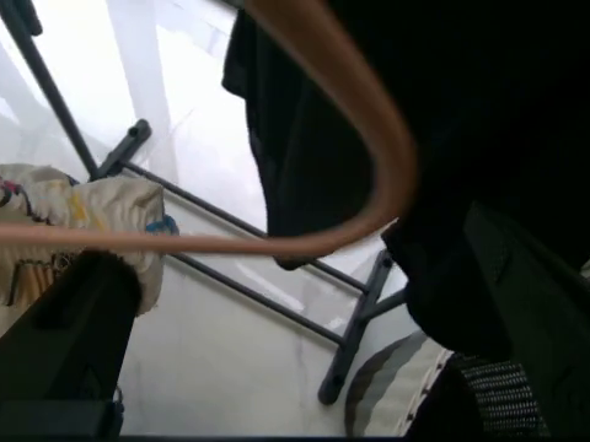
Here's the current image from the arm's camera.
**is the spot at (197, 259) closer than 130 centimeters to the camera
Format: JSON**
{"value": true}

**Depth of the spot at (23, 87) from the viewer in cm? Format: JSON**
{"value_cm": 112.3}

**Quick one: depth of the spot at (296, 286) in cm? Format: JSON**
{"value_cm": 106.7}

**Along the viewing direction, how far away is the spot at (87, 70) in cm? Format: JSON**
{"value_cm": 119.9}

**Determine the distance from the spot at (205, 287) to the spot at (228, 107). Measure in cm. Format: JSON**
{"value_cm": 58.1}

